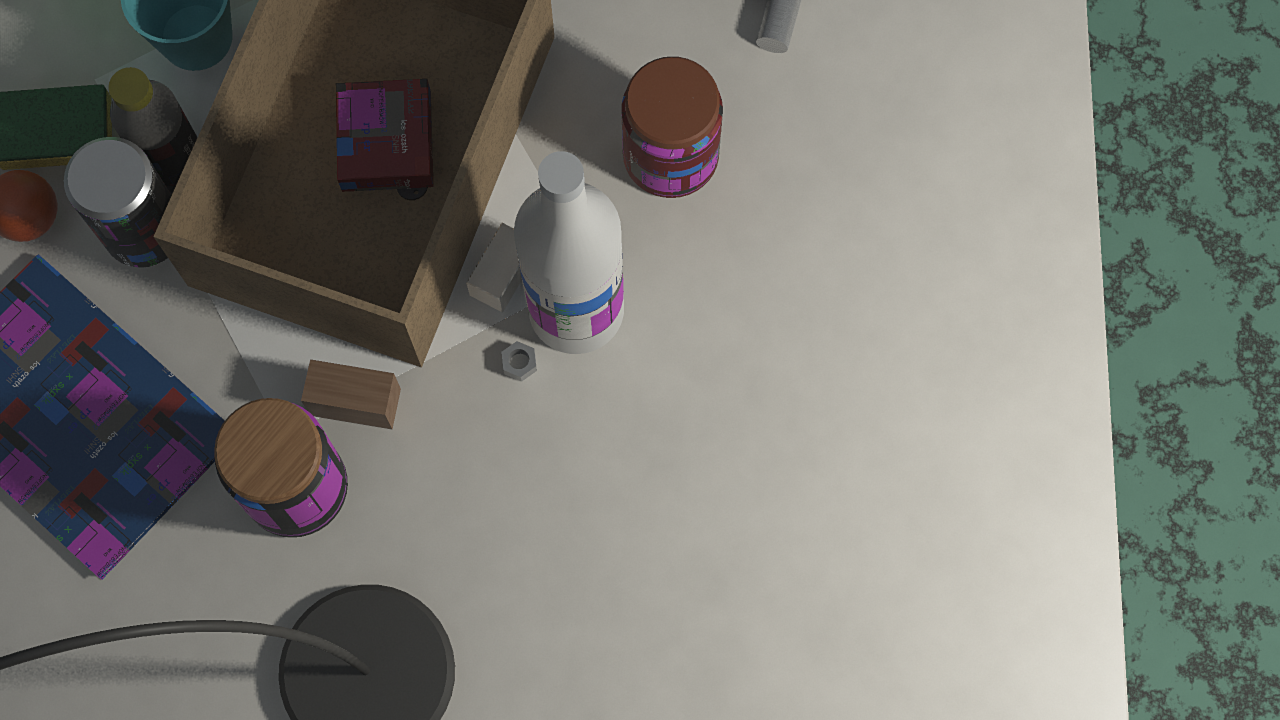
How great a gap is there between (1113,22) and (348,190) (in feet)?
4.256

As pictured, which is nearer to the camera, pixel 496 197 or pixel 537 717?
pixel 537 717

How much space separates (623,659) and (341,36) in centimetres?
56.2

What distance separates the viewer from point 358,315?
61.56 inches

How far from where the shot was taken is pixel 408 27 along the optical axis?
1.729m

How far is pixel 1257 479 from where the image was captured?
2.480 m

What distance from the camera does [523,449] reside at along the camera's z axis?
5.367 ft

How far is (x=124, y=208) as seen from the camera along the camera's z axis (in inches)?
61.48

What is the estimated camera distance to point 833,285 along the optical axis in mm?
1671

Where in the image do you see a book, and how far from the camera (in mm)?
[91,421], 1634 mm

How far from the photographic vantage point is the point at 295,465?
59.07 inches

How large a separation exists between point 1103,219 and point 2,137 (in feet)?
4.578

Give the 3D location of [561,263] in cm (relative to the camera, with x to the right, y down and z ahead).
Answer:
(-5.5, -6.7, 146.2)

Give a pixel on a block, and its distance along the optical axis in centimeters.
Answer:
(497, 271), 163.7 centimeters

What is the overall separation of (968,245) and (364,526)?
1.728 ft

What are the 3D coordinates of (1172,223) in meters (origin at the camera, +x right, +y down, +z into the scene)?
(0.650, -0.167, 2.567)

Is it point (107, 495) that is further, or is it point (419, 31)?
point (419, 31)

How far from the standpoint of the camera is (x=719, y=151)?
1677mm

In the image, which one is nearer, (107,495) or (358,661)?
(358,661)
